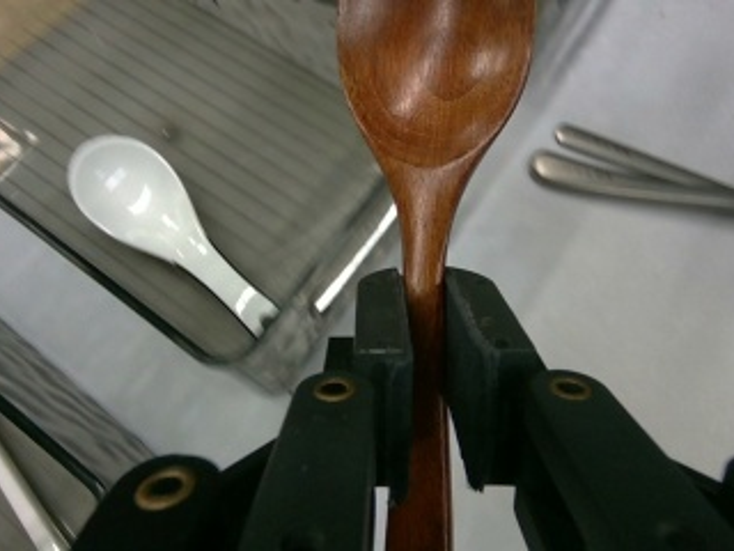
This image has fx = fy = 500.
the surface at [363, 159] → the white ceramic spoon seen at [152, 219] length (cm)	10.3
Euclidean distance the surface at [191, 233] to the surface at [505, 157] (cm)	15.8
depth of the white ceramic spoon seen at [152, 219] (cm)	22.4
